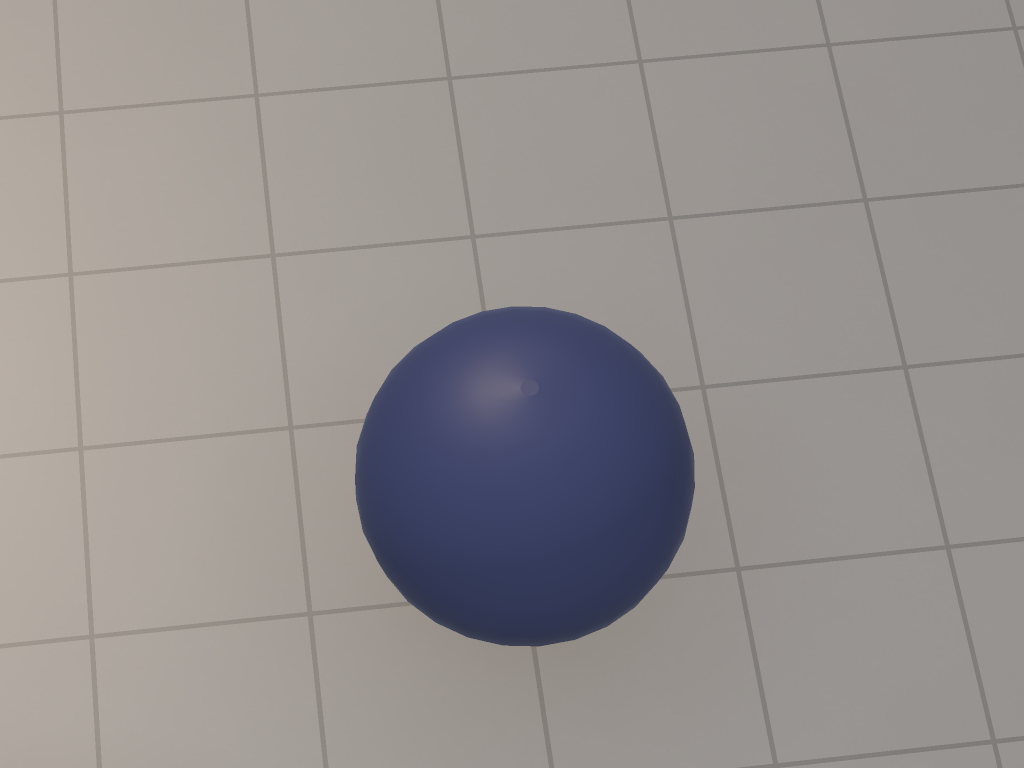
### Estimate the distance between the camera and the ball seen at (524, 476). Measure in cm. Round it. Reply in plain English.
From the look of it, the ball seen at (524, 476) is 44 cm from the camera.

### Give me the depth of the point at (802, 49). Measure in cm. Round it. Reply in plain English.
The point at (802, 49) sits 56 cm from the camera.

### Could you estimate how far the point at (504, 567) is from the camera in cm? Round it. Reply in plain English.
In camera coordinates, the point at (504, 567) has a depth of 45 cm.

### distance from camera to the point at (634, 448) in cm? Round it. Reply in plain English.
The depth at the point at (634, 448) is 45 cm.

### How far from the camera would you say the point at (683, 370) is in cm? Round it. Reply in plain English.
The point at (683, 370) has a depth from the camera of 52 cm.

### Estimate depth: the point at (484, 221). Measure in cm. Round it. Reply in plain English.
The point at (484, 221) sits 53 cm from the camera.

